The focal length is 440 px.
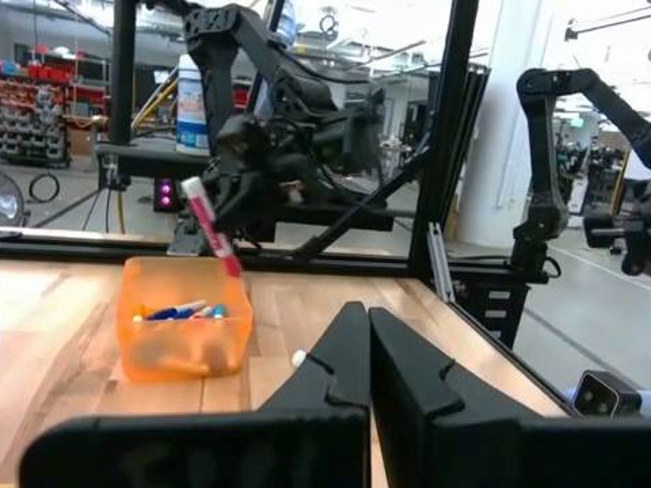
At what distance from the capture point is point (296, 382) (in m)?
0.067

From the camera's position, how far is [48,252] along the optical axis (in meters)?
0.677

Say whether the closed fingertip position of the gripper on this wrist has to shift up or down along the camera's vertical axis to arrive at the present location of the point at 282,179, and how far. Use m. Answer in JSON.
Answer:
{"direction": "up", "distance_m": 0.092}

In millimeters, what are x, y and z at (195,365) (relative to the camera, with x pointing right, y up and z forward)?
(-127, -120, 432)

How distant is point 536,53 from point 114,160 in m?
3.613

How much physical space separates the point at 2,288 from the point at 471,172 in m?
3.663

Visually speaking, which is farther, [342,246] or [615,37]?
[615,37]

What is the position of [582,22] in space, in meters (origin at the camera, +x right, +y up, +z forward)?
(2.499, 2.154, 4.206)

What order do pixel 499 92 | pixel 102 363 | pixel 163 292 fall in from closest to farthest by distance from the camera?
pixel 102 363
pixel 163 292
pixel 499 92

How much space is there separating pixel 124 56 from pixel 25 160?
11.981ft

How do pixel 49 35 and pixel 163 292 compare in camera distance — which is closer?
pixel 163 292

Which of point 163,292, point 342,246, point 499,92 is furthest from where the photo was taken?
point 499,92

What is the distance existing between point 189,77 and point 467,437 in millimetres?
1037

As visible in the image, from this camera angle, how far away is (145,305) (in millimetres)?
541

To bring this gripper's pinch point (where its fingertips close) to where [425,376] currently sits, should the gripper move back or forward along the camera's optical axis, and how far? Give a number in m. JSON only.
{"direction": "back", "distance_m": 0.040}

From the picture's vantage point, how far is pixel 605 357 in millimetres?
2248

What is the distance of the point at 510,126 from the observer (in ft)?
11.588

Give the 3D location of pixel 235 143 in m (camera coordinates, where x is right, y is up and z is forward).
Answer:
(-0.098, 0.110, 0.480)

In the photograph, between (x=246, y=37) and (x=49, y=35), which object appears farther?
(x=49, y=35)

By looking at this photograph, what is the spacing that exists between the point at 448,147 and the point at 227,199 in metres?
0.447

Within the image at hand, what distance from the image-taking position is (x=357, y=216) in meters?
0.790

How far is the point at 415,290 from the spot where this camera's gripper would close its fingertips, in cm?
65.3

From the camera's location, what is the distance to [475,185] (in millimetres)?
3734

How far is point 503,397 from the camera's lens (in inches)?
2.48

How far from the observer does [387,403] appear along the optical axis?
0.080m

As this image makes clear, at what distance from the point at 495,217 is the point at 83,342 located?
145.37 inches

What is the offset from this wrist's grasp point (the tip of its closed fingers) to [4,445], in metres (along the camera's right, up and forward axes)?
(-0.247, -0.128, 0.211)
